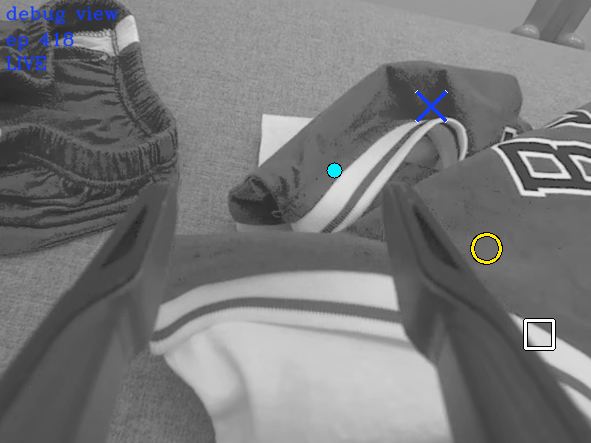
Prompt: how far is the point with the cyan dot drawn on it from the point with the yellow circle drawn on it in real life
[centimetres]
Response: 6.0 centimetres

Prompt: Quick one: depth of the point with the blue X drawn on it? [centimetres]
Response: 21.9 centimetres

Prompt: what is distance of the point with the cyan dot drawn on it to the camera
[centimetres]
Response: 19.6 centimetres

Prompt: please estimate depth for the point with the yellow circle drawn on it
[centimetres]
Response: 18.5 centimetres

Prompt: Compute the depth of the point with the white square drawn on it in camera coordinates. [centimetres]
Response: 16.3 centimetres

